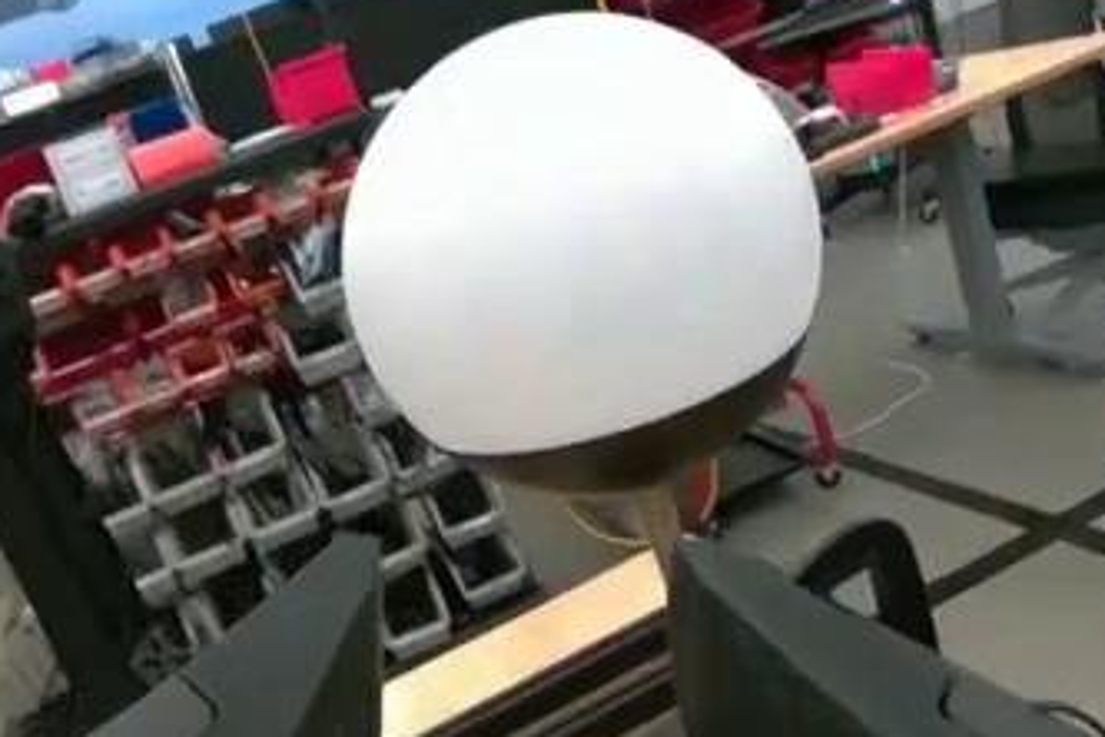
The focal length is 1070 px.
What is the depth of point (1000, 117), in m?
3.151
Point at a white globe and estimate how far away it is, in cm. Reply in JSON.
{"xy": [585, 240], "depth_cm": 38.4}
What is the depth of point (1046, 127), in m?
3.002
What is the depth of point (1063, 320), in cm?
292.5
